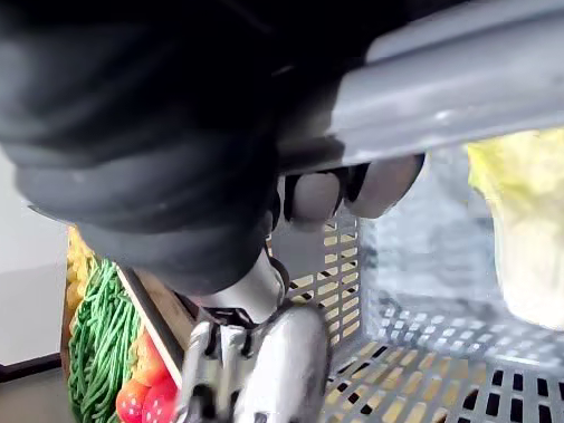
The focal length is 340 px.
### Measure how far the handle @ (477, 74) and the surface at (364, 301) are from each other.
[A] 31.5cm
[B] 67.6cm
A

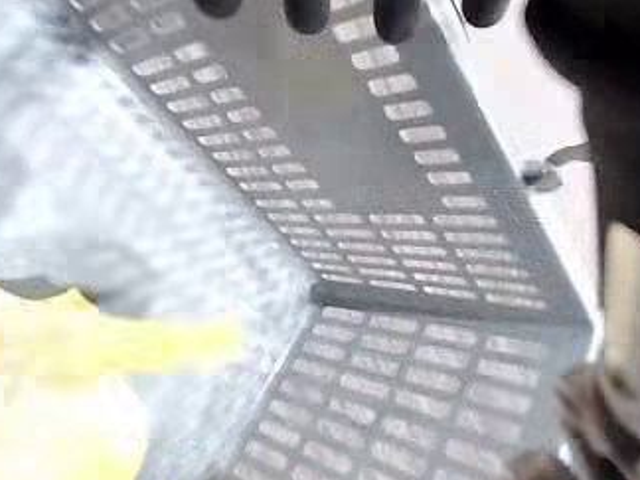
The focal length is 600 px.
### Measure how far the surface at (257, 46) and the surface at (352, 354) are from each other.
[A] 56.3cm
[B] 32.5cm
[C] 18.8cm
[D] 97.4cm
C

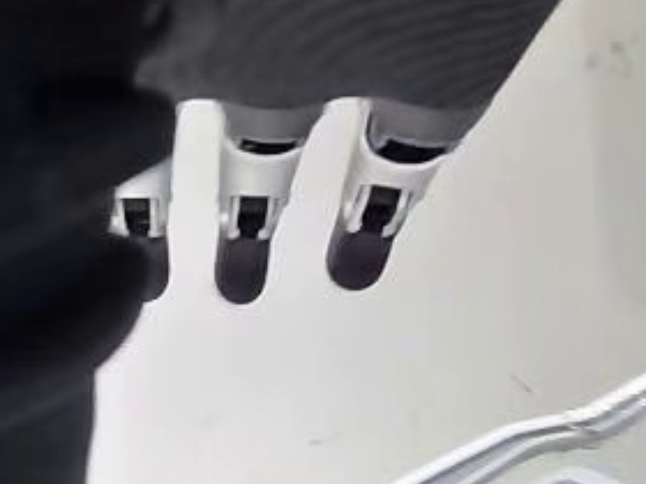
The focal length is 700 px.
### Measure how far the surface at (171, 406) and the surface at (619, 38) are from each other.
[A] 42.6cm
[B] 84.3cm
A

